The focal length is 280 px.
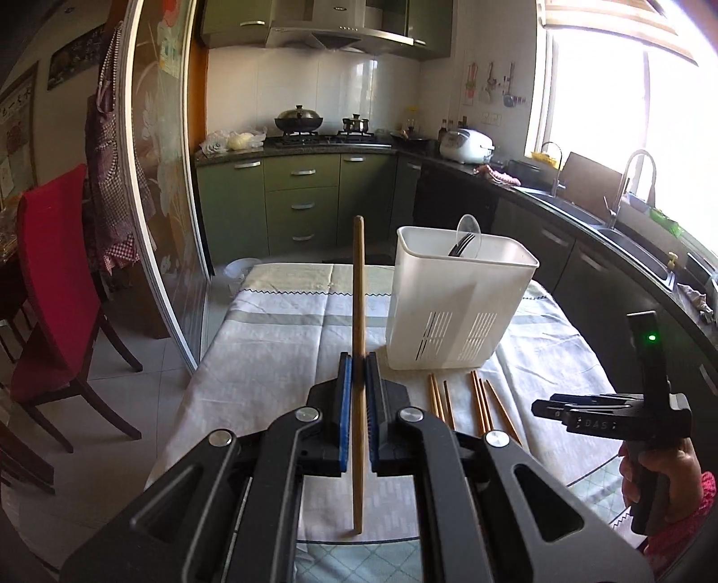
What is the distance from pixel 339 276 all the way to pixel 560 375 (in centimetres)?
40.1

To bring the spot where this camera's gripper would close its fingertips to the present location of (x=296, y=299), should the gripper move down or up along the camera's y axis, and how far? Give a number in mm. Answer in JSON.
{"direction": "up", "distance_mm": 26}

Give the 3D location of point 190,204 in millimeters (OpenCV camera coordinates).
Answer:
(-921, -497, 1274)

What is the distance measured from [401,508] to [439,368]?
0.18 metres

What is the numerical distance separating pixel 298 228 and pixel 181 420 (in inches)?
64.07

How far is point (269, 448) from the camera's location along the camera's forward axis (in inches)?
2.50

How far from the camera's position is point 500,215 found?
103.3cm

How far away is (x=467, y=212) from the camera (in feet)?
3.97

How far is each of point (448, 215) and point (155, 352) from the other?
1701 mm

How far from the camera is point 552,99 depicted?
1.05 metres

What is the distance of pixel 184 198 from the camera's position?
3.759ft

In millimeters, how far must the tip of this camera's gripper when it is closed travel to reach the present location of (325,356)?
210

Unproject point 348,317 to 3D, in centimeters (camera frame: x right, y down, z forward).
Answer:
(-1.1, 3.4, 39.4)

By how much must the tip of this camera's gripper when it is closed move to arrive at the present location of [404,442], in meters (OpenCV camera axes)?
(0.015, 0.010, -0.056)

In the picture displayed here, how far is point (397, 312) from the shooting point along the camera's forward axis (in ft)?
0.89

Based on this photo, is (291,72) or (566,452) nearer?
(566,452)

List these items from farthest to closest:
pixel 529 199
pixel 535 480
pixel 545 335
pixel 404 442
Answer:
1. pixel 529 199
2. pixel 545 335
3. pixel 404 442
4. pixel 535 480

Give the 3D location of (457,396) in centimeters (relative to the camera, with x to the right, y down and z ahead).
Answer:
(11.7, 11.9, 29.2)

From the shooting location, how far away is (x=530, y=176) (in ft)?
3.96

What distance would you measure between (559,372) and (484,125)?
1.85 meters

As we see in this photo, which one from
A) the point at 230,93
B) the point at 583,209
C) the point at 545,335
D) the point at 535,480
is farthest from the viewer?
the point at 230,93

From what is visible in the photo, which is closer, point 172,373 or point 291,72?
point 172,373

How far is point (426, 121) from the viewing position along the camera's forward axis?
1.92 metres

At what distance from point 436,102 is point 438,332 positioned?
225.2 cm

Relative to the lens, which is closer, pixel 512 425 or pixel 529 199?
pixel 512 425

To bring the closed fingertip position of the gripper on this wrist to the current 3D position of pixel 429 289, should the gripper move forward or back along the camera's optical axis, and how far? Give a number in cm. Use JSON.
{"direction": "forward", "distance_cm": 11.5}

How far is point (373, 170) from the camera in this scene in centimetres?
167.2
